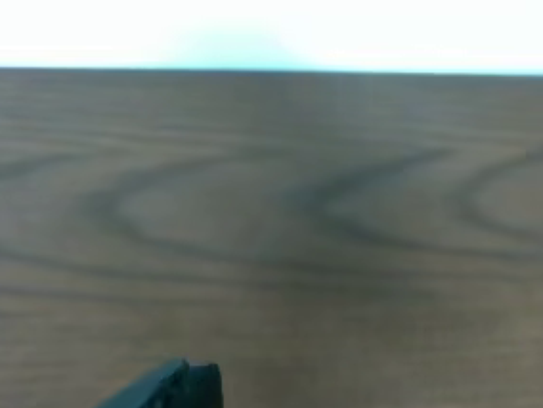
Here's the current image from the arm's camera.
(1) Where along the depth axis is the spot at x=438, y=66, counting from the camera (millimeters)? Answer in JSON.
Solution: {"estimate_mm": 405}
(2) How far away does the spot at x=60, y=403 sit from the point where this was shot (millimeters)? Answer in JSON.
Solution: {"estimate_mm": 308}
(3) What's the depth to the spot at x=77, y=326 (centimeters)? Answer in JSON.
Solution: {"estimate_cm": 32.7}
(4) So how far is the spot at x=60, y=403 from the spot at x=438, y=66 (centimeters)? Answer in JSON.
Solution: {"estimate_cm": 29.0}
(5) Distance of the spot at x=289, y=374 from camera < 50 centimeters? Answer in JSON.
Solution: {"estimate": true}
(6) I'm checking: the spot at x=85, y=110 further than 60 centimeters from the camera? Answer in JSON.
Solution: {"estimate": false}
